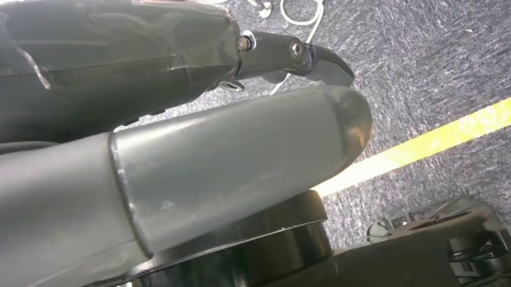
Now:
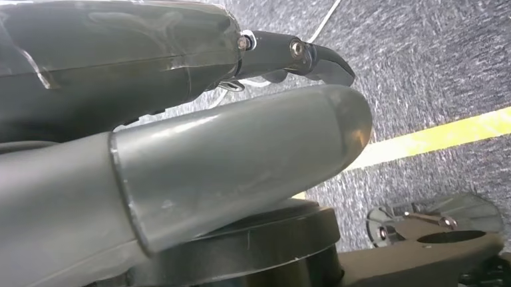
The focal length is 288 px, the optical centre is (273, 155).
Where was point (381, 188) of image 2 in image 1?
[377, 203]
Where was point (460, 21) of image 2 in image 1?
[424, 38]
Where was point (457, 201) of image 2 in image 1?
[452, 205]
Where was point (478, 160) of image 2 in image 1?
[464, 162]
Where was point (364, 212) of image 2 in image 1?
[364, 230]
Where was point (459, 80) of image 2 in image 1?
[433, 90]
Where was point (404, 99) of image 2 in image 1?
[385, 114]
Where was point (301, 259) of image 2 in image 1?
[288, 230]
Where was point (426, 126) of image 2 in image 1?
[410, 136]
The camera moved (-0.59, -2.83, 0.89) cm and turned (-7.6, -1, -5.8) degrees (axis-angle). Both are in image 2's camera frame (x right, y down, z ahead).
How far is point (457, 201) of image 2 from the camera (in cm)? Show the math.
Same point in image 1: (452, 205)
Lens distortion: small
Corrected for the turn = (452, 205) rotated by (7.6, 1, 5.8) degrees = (452, 185)
Shift in y = 185 - 201 = -16 px
Pixels from centre = 185 - 155 = 30 px
Depth = (focal length · move down - pixels from centre · move ahead) / shift = (288 · (-2.83) - 30 · 0.89) / (-16) = (-815.04 - 26.7) / (-16) = -841.74 / (-16) = 52.6 cm
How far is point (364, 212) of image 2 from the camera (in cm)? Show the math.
Same point in image 1: (364, 230)
Lens distortion: small
Corrected for the turn = (364, 230) rotated by (7.6, 1, 5.8) degrees = (361, 199)
Shift in y = 199 - 212 = -13 px
Pixels from centre = 199 - 155 = 44 px
Depth = (focal length · move down - pixels from centre · move ahead) / shift = (288 · (-2.83) - 44 · 0.89) / (-13) = (-815.04 - 39.16) / (-13) = -854.2 / (-13) = 65.7 cm
